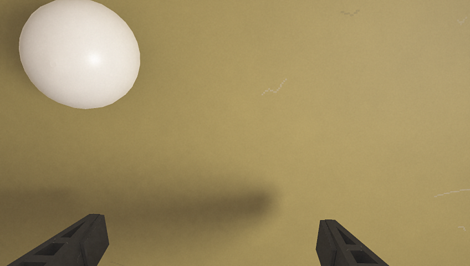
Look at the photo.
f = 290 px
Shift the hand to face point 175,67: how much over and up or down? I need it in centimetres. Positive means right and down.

[-1.7, -6.7]

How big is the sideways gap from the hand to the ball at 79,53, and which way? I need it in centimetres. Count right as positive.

-3.9

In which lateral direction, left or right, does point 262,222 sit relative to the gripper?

right

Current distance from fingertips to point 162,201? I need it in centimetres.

4.1

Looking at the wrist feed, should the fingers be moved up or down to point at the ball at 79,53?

up

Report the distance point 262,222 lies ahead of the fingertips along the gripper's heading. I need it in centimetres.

2.8

